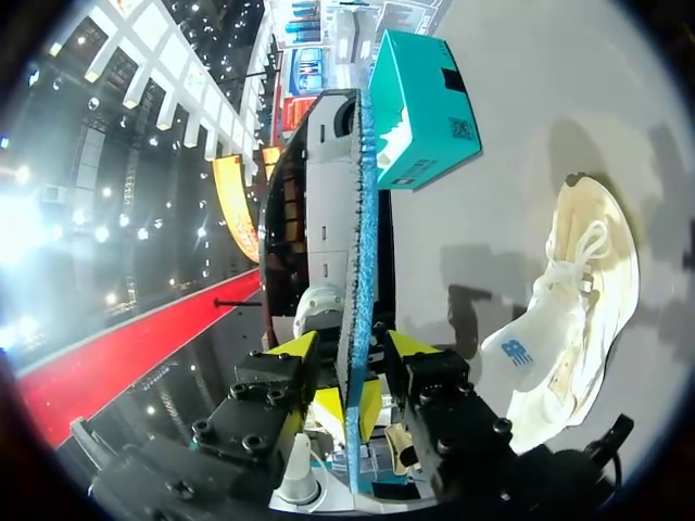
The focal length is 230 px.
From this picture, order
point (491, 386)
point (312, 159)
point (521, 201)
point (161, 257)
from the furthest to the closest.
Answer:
point (161, 257) > point (312, 159) > point (491, 386) > point (521, 201)

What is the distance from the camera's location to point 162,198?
4229mm

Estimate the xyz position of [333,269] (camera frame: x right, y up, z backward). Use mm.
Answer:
(-210, -224, -2567)

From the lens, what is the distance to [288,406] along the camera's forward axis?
0.198 feet

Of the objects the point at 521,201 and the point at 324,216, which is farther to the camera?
the point at 324,216

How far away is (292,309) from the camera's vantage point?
8.792ft

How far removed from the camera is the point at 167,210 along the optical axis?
14.583ft

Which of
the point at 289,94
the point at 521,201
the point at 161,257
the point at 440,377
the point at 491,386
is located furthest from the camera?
the point at 289,94

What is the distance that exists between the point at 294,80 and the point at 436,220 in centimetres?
770.9

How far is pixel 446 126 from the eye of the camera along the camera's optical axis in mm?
327

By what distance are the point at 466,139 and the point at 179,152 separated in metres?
6.99

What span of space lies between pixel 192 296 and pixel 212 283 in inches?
41.62

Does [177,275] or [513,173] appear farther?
[177,275]

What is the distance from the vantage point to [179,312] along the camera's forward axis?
4.52 meters

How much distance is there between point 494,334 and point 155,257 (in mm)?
6302

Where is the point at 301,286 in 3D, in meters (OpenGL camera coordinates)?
(-0.612, -0.434, -2.685)

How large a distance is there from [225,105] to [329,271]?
7309 millimetres

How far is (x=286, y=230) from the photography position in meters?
2.61

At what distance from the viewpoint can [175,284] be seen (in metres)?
4.71

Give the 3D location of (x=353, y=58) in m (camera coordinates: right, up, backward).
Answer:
(0.019, 4.764, -4.270)

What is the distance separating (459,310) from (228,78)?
9.52m

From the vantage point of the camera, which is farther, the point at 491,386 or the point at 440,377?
the point at 491,386

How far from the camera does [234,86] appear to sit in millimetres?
5906
